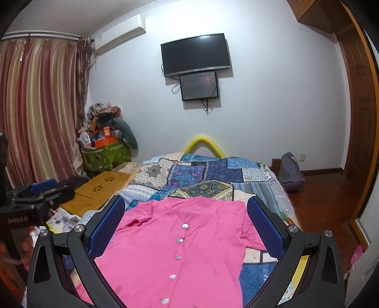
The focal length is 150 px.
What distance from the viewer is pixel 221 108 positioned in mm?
1473

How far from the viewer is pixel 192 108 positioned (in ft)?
5.121

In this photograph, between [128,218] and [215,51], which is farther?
[215,51]

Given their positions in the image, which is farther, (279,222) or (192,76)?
(192,76)

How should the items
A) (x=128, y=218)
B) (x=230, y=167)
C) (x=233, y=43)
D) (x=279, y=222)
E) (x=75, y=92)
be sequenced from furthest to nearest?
1. (x=75, y=92)
2. (x=233, y=43)
3. (x=230, y=167)
4. (x=128, y=218)
5. (x=279, y=222)

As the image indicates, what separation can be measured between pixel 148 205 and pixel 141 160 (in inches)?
62.66

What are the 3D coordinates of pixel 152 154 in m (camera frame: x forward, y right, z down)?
(1.889, -0.428, -0.029)

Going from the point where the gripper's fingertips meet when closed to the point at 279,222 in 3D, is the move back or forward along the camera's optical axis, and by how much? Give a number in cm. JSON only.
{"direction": "back", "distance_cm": 5.4}

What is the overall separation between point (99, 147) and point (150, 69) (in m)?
1.105

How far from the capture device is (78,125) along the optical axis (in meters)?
1.668

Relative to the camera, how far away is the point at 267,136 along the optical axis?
1438mm

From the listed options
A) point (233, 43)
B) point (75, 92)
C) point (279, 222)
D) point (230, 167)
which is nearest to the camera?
point (279, 222)

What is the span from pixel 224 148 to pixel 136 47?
1726 mm

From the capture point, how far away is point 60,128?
4.307 feet

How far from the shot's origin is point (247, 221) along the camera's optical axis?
0.363 metres

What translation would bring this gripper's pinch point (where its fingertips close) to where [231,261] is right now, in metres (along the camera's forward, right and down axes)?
(0.136, 0.107, 0.206)

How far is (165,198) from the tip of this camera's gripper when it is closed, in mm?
418

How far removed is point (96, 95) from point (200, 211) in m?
2.299

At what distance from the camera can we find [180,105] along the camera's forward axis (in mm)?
1583

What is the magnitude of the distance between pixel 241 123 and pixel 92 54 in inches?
99.48

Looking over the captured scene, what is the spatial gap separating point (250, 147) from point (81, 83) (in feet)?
8.233

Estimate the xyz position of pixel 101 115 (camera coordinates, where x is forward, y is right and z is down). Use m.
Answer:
(1.594, -1.061, -0.532)

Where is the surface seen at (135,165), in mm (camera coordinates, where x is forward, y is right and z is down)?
(1236, -437, 68)

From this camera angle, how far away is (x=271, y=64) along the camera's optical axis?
3.747 feet

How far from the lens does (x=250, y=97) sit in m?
1.349

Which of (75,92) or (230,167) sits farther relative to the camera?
(75,92)

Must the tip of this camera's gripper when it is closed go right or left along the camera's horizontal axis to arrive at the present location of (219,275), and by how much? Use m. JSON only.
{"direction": "right", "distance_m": 0.072}
